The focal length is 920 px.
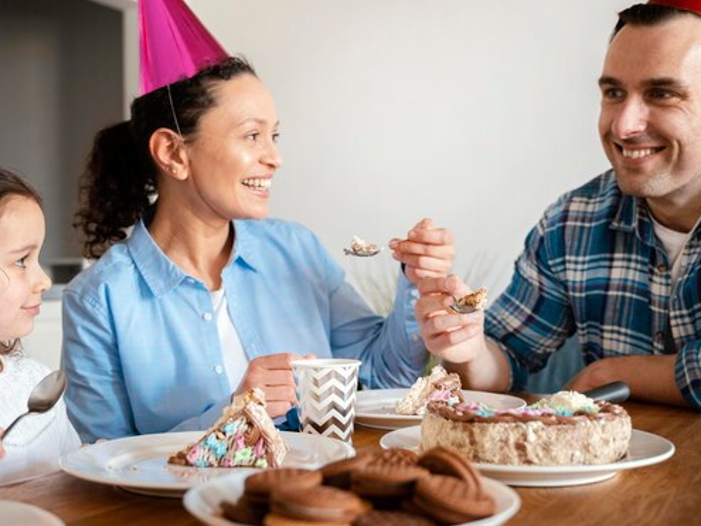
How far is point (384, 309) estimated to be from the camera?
3586 millimetres

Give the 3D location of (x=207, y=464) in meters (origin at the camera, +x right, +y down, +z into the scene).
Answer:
(-0.15, 0.21, 0.96)

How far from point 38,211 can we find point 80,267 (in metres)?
3.04

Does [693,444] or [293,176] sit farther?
[293,176]

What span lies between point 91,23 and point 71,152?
0.65 metres

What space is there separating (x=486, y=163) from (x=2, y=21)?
8.48ft

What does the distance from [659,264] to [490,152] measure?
1768 mm

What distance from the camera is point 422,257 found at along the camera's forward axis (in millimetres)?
1518

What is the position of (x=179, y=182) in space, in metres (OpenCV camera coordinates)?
(-0.34, -0.16, 1.83)

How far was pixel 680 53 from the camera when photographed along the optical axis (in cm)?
187

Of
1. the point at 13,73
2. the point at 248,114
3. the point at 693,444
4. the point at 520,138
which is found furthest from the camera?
the point at 13,73

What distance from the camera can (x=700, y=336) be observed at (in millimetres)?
1808

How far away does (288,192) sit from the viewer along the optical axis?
405cm

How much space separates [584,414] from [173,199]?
108cm

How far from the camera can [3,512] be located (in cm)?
73

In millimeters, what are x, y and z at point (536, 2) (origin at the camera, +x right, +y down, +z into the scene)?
(692, -973, 3459)

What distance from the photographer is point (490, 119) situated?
3.58 meters

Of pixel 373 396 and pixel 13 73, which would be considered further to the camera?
pixel 13 73

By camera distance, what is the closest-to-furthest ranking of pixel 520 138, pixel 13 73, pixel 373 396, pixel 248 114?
pixel 373 396
pixel 248 114
pixel 520 138
pixel 13 73

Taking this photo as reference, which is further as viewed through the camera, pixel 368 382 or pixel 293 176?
pixel 293 176

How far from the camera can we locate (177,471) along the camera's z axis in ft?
3.08

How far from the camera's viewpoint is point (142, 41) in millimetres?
1757

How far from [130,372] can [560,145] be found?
2.25 metres
